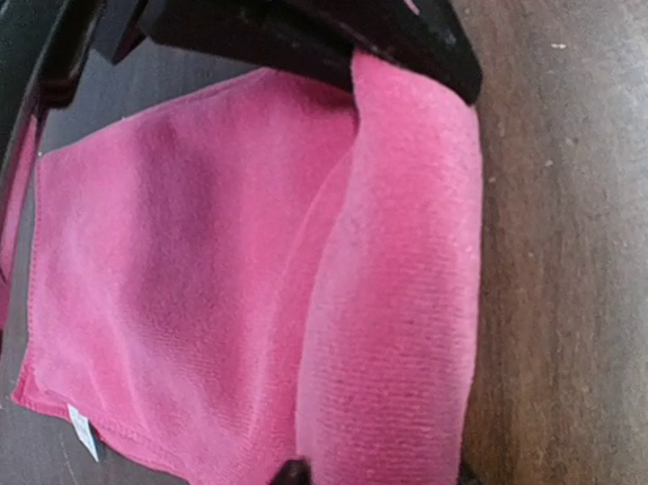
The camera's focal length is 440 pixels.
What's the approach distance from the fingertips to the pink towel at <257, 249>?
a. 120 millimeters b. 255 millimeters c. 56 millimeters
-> c
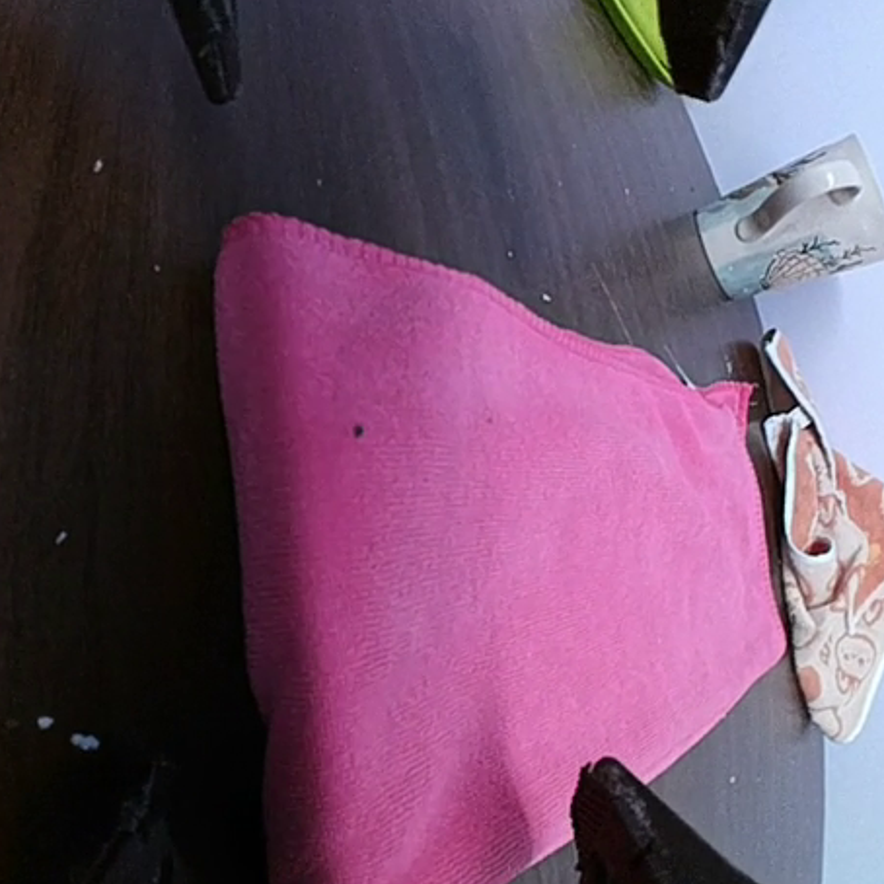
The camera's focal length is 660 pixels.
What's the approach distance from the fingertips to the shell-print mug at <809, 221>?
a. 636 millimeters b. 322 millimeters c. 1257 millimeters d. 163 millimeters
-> b
